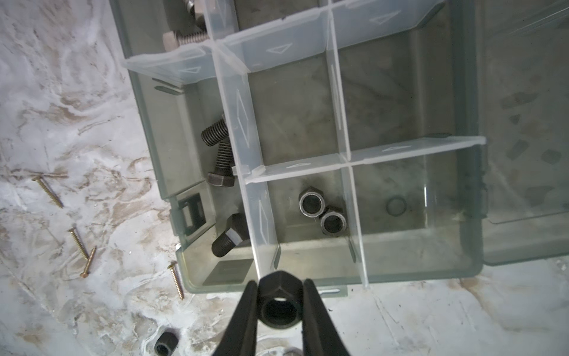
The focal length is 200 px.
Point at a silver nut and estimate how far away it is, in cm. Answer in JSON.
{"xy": [311, 199], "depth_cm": 16.8}
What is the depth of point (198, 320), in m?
0.22
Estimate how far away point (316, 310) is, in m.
0.07
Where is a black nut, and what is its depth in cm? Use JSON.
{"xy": [279, 292], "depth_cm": 8.4}
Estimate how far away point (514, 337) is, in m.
0.17
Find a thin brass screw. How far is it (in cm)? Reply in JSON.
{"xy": [56, 200], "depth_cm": 21.7}
